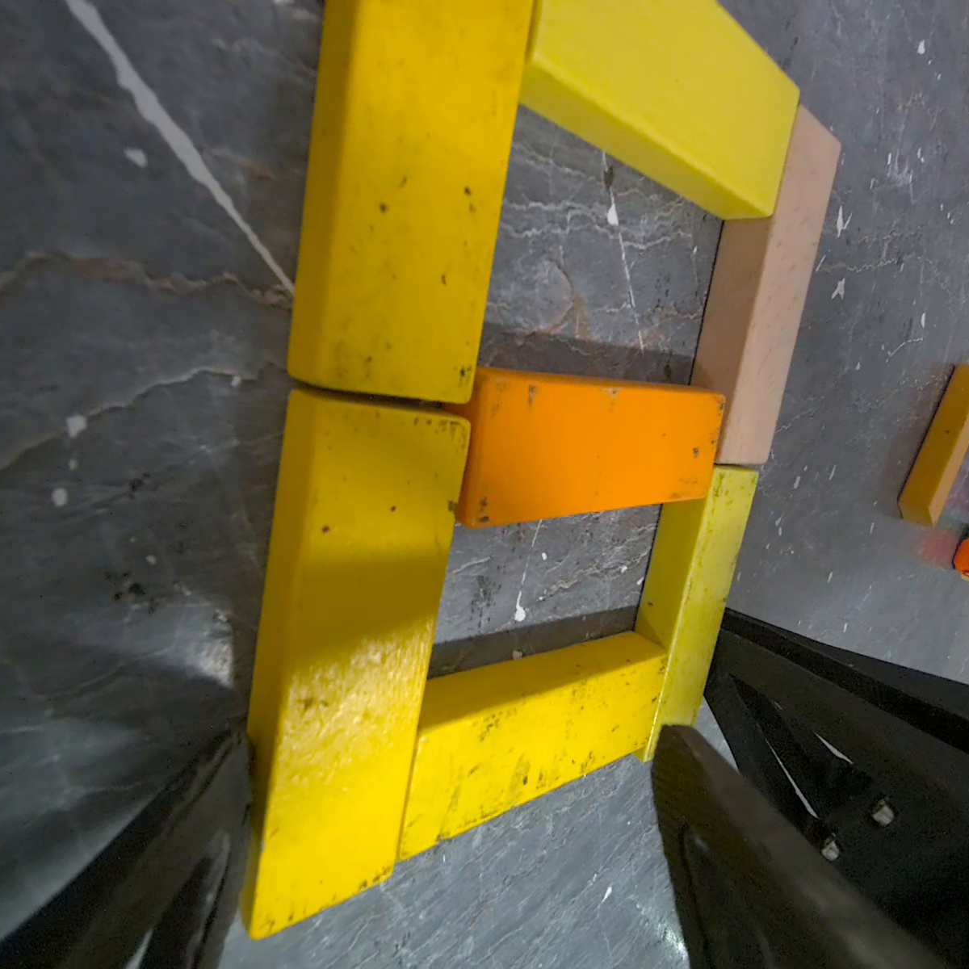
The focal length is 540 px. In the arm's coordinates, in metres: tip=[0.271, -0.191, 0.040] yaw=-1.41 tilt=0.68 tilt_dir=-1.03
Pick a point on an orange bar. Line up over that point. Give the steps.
Orange bar: pixel (579, 446)
Where the gripper would land: (415, 727)
Error right in the image ≈ 0.041 m
Error up in the image ≈ 0.047 m
Image right, in the arm's axes = (cos(yaw), sin(yaw)) = (cos(-1.41), sin(-1.41)) = (0.160, -0.987)
Image up, in the arm's axes = (-sin(yaw), cos(yaw)) = (0.987, 0.160)
Move = error right × image right + error up × image up = 0.041 × (0.160, -0.987) + 0.047 × (0.987, 0.160) = (0.053, -0.033) m
Goal = tip + move = (0.271, -0.191) + (0.053, -0.033) = (0.324, -0.224) m
Distance to move = √(0.053² + (-0.033)²) = 0.062 m
Already lined up (within 0.02 m)? 0.062 ≥ 0.02, so no
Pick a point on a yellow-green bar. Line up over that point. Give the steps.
Yellow-green bar: pixel (369, 459)
Where the gripper would land: (415, 727)
Error right in the image ≈ -0.010 m
Error up in the image ≈ 0.051 m
Image right, in the arm's axes = (cos(yaw), sin(yaw)) = (cos(-1.41), sin(-1.41)) = (0.160, -0.987)
Image up, in the arm's axes = (-sin(yaw), cos(yaw)) = (0.987, 0.160)
Move = error right × image right + error up × image up = -0.010 × (0.160, -0.987) + 0.051 × (0.987, 0.160) = (0.049, 0.018) m
Goal = tip + move = (0.271, -0.191) + (0.049, 0.018) = (0.320, -0.173) m
Distance to move = √(0.049² + 0.018²) = 0.052 m
Already lined up (within 0.02 m)? 0.052 ≥ 0.02, so no
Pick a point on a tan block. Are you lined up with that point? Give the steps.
Tan block: pixel (767, 250)
Where the gripper would land: (415, 727)
Error right in the image ≈ 0.108 m
Error up in the image ≈ 0.089 m
Image right, in the arm's axes = (cos(yaw), sin(yaw)) = (cos(-1.41), sin(-1.41)) = (0.160, -0.987)
Image up, in the arm's axes = (-sin(yaw), cos(yaw)) = (0.987, 0.160)
Move = error right × image right + error up × image up = 0.108 × (0.160, -0.987) + 0.089 × (0.987, 0.160) = (0.105, -0.092) m
Goal = tip + move = (0.271, -0.191) + (0.105, -0.092) = (0.376, -0.283) m
Distance to move = √(0.105² + (-0.092)²) = 0.140 m
Lined up (within 0.02 m)? 0.140 ≥ 0.02, so no
